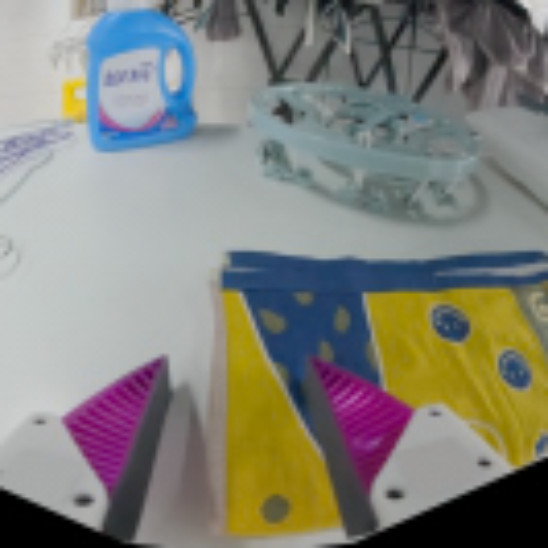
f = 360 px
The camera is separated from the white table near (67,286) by 245 mm.
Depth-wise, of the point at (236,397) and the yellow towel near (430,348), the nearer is the point at (236,397).
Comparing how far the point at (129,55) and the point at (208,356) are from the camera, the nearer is the point at (208,356).
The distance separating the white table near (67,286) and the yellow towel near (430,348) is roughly 268 mm.
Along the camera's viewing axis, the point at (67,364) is 196 mm out.
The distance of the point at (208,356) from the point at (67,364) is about 91 mm.
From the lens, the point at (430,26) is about 835 mm away.
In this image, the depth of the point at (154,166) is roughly 402 mm.
